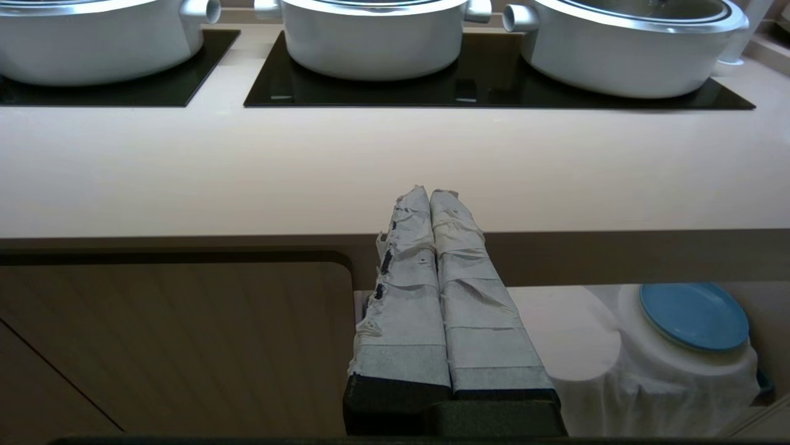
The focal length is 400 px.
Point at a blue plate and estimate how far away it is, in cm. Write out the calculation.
Position in the image: (692, 309)
Endpoints: (648, 317), (746, 317)
Size in the image = 746 - 648 = 98 px
Actual size ≈ 18.6 cm
Distance from the camera = focal length × actual size / size in the image = 400 × 18.6 / 98 = 75.9 cm
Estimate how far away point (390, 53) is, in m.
0.602
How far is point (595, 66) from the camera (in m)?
0.606
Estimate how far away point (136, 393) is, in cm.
57.6
